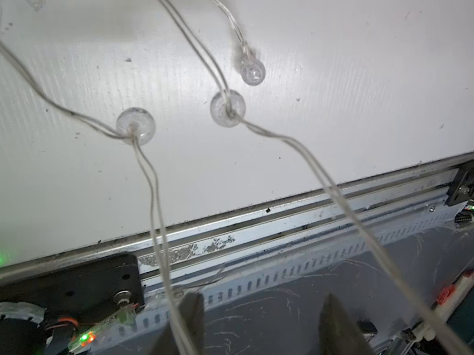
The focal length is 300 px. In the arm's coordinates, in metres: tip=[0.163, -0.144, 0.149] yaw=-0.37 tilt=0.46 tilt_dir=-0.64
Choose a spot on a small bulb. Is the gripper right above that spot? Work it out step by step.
Small bulb: pixel (135, 122)
Going straight down, the gripper lands at: (171, 107)
Error right in the image ≈ -0.024 m
Error up in the image ≈ -0.005 m
Image right, in the arm's axes = (cos(yaw), sin(yaw)) = (cos(-0.37), sin(-0.37)) = (0.932, -0.362)
Image up, in the arm's axes = (-sin(yaw), cos(yaw)) = (0.362, 0.932)
Move = error right × image right + error up × image up = -0.024 × (0.932, -0.362) + (-0.005) × (0.362, 0.932) = (-0.024, 0.004) m
New position = tip + move = (0.163, -0.144) + (-0.024, 0.004) = (0.139, -0.140) m
Distance to move = √((-0.024)² + 0.004²) = 0.024 m
Lined up (within 0.02 m)? 0.024 ≥ 0.02, so no
